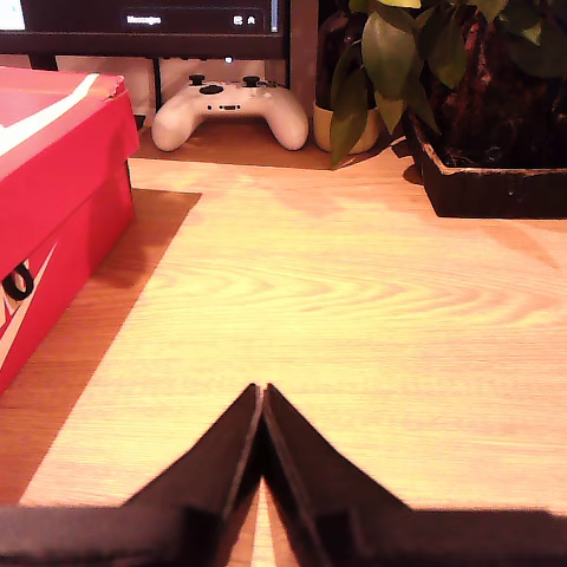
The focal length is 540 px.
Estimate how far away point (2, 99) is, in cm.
35.0
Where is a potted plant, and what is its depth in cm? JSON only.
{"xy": [496, 148], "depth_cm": 46.0}
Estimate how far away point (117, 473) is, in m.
0.253
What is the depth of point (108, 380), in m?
0.300
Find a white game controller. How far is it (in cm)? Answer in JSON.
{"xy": [252, 97], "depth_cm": 53.9}
